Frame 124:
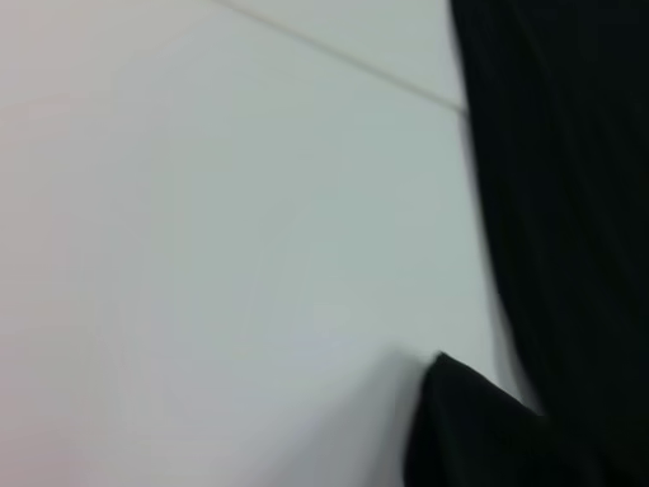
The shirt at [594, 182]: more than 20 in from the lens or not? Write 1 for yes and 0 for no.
0

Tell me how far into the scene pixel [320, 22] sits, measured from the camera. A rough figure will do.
I'd estimate 14 in.

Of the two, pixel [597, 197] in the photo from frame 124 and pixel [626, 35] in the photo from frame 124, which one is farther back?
Pixel [626, 35] in the photo from frame 124 is further.

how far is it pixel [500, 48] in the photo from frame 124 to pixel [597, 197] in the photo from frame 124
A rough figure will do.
Close to 4 in.

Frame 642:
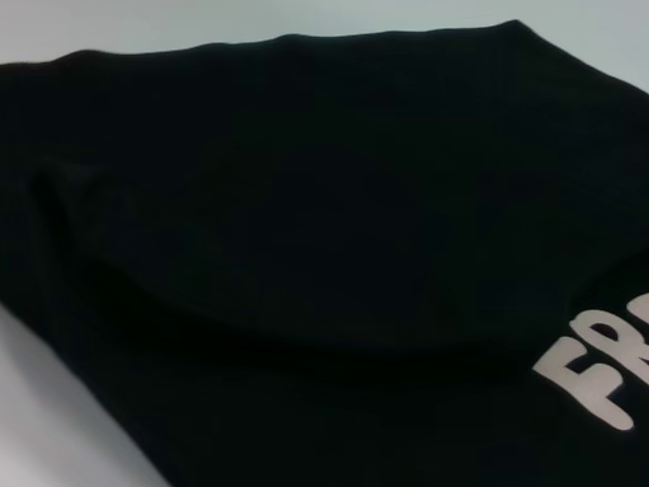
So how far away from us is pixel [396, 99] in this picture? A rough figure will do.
About 20 in from the camera.

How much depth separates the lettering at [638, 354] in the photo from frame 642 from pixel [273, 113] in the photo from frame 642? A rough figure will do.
Around 5 in, I think.

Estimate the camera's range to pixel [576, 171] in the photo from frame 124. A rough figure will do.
It's about 15 in away.

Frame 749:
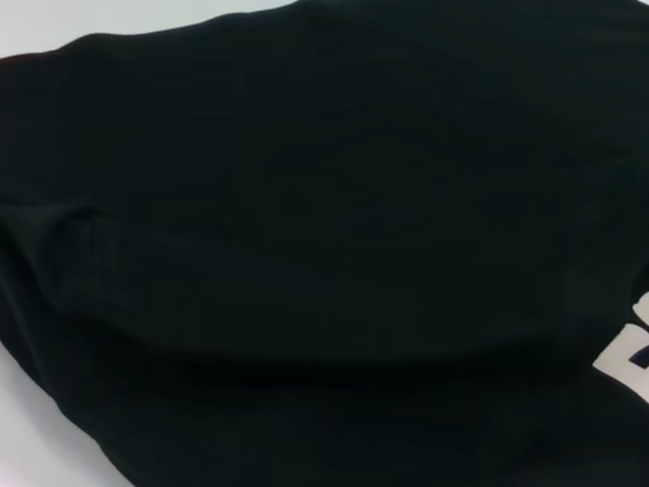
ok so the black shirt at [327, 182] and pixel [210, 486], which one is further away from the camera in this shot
The black shirt at [327, 182] is the farther one.

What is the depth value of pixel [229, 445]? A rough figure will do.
That's 9 in.

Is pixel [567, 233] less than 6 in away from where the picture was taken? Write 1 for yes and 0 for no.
0

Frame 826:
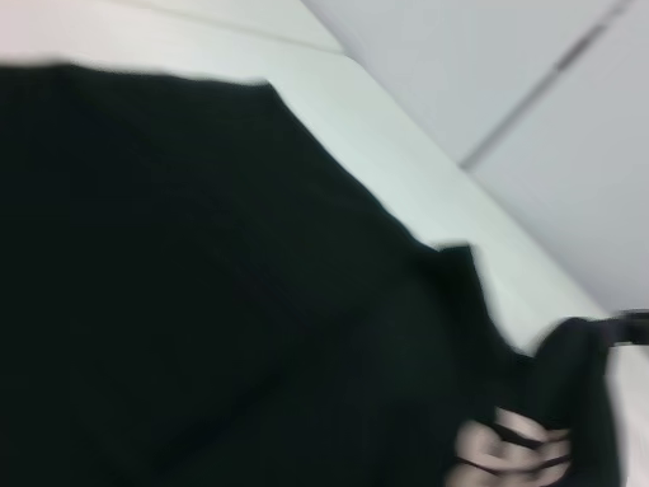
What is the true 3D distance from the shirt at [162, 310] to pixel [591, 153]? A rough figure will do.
Around 26 in, point to point.

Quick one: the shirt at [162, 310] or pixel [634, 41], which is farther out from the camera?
Farther: pixel [634, 41]

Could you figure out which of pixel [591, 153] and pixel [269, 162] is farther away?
The farther one is pixel [591, 153].

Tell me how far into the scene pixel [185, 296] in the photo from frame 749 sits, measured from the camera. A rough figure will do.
It's roughly 11 in from the lens.

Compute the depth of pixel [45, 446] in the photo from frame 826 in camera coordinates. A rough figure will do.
It's 10 in away.

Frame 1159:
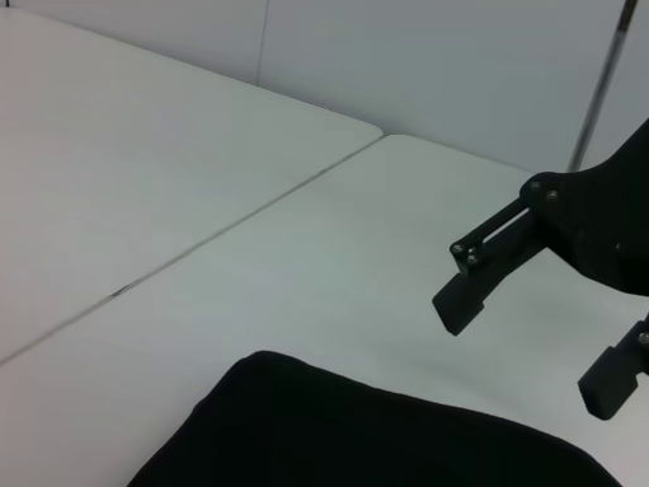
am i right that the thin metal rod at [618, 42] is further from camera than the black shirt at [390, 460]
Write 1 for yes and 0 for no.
1

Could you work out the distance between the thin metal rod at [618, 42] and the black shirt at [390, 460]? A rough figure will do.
Roughly 22 in in a straight line.

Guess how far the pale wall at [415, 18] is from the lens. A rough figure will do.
Roughly 33 in from the viewpoint.

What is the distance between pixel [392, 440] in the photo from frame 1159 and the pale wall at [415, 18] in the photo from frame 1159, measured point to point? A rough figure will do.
I get 22 in.

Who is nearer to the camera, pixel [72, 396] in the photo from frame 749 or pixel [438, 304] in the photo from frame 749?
pixel [72, 396] in the photo from frame 749

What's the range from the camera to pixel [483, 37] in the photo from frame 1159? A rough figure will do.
Estimated at 32 in.

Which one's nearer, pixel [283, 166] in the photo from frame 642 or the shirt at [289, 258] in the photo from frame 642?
The shirt at [289, 258] in the photo from frame 642 is closer.

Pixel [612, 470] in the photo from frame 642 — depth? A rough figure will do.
I'd estimate 11 in.

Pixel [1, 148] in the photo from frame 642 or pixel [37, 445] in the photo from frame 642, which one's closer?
Pixel [37, 445] in the photo from frame 642 is nearer.

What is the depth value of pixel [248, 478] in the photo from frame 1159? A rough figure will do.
Roughly 13 in from the viewpoint.

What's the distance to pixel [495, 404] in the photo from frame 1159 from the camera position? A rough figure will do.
Somewhere near 18 in.

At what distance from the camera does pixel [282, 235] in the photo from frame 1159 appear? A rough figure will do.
I'd say 23 in.

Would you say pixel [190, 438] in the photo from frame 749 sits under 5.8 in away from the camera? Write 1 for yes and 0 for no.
0

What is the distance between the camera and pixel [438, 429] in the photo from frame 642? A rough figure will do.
Estimated at 11 in.

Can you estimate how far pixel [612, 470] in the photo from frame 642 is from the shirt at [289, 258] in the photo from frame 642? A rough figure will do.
It's about 6 in.

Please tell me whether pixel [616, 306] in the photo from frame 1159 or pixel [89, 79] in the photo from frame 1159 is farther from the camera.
Pixel [89, 79] in the photo from frame 1159 is further.

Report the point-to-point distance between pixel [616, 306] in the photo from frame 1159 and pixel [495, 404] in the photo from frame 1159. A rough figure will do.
That's roughly 7 in.

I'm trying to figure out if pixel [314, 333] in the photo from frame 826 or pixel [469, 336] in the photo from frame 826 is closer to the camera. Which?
Pixel [314, 333] in the photo from frame 826, I think.

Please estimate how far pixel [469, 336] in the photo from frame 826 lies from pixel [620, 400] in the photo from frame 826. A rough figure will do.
I'd say 10 in.

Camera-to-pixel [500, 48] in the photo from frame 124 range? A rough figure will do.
Depth: 16 in.

